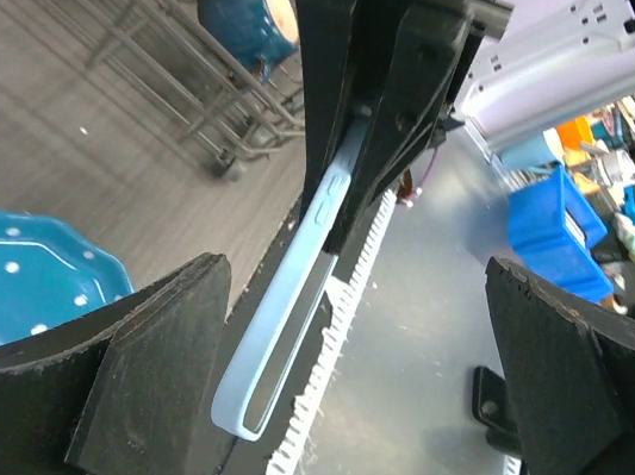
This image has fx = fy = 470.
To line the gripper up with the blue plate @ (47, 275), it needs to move 8 inches to the left.
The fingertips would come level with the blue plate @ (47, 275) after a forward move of 3 inches.
